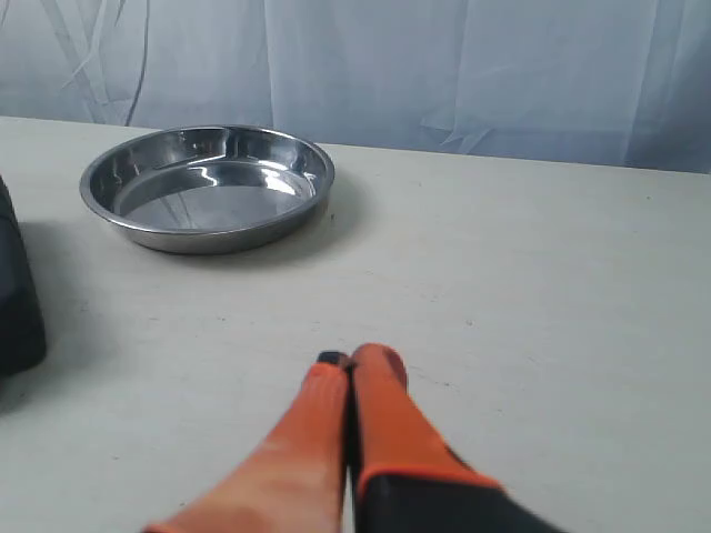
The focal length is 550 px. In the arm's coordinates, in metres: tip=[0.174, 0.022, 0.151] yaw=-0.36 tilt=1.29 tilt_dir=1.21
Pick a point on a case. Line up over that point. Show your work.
Case: at (17, 293)
Going straight down, the gripper lands: below the image
Offset right in the image: about -0.201 m
Offset up in the image: about 0.179 m
Image right, in the arm's axes = (cos(yaw), sin(yaw)) = (cos(-0.36), sin(-0.36)) = (0.936, -0.352)
Image up, in the arm's axes = (-sin(yaw), cos(yaw)) = (0.352, 0.936)
Move = offset right * image right + offset up * image up = -0.201 * (0.936, -0.352) + 0.179 * (0.352, 0.936) = (-0.125, 0.238) m
Goal = tip + move = (0.174, 0.022) + (-0.125, 0.238) = (0.049, 0.260) m
Length of the move = sqrt((-0.125)^2 + 0.238^2) = 0.269 m
Lined up before moving (within 0.02 m)? 0.269 >= 0.02, so no
